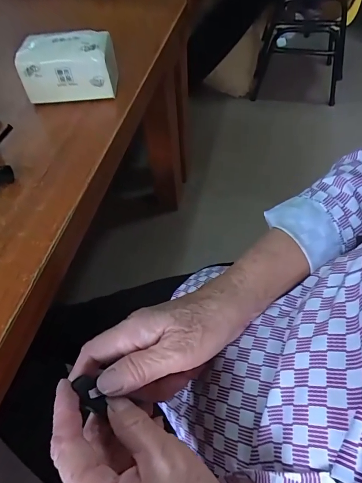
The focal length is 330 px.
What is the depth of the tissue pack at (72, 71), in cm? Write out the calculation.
Opposite edges: (15, 66), (117, 66)
Actual span ≈ 16.1 cm
Apparent span = 117 - 15 = 102 px
Distance = focal length × actual span / apparent span = 330 × 16.1 / 102 = 52.1 cm
